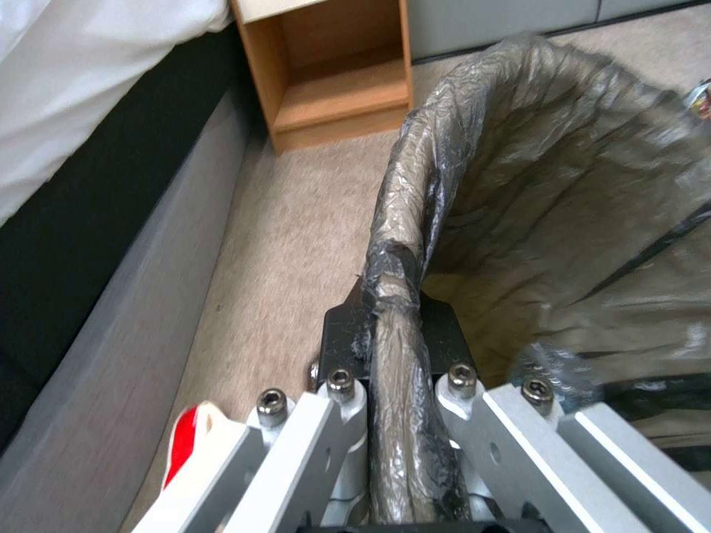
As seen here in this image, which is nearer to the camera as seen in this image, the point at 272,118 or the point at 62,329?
the point at 62,329

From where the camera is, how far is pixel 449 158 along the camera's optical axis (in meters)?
0.141

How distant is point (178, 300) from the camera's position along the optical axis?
2.073ft

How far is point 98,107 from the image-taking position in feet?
1.614

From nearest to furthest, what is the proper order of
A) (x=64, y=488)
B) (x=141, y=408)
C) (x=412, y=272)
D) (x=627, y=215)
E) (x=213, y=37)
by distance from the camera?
(x=412, y=272), (x=627, y=215), (x=64, y=488), (x=141, y=408), (x=213, y=37)

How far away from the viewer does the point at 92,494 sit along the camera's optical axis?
1.488 ft

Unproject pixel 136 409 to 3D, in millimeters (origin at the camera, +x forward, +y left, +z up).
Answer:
(523, 318, -149)

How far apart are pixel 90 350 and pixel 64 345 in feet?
0.089

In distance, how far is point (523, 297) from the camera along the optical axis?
0.207m

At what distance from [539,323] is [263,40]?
2.924 ft

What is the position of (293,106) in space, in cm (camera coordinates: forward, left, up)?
(98.1, 16.8, 33.4)

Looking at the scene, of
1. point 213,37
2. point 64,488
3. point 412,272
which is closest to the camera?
point 412,272

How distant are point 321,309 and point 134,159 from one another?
1.132ft

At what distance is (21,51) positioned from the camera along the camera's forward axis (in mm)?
371

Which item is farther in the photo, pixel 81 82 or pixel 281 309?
pixel 281 309

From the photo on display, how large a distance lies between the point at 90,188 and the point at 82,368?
0.179 metres

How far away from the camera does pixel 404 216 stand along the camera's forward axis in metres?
0.122

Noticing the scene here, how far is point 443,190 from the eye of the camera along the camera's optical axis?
0.139 metres

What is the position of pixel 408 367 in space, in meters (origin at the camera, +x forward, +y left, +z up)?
(0.098, -0.014, -0.019)

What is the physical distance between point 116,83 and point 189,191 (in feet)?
0.616

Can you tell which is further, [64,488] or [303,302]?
[303,302]

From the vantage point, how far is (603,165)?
0.176m

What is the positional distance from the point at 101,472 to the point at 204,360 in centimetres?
20.3
